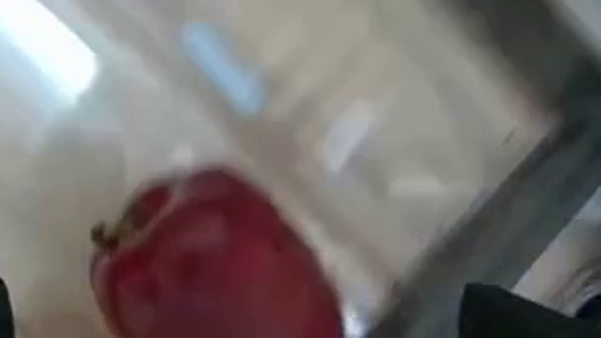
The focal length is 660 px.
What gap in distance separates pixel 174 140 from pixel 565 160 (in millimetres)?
160

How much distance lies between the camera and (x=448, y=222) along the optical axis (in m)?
0.277

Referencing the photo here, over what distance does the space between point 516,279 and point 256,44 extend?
14.0 centimetres

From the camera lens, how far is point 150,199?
23.2 centimetres

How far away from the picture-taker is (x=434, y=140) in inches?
10.83

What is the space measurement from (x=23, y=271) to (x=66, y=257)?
0.016m

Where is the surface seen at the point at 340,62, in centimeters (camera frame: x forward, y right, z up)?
(26.2, 1.4, 4.0)

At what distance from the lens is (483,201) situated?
11.08 inches

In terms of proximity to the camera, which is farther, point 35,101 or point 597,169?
point 597,169

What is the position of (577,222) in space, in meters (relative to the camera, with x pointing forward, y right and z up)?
(0.293, 0.110, -0.022)

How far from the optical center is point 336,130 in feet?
0.859

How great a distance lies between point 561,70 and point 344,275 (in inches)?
4.83

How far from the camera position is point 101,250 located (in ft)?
0.757

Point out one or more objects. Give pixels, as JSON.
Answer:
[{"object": "small red fruit", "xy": [221, 302]}]

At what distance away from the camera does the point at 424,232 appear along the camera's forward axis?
0.902ft

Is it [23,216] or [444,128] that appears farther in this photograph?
[444,128]

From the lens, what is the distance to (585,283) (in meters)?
0.294
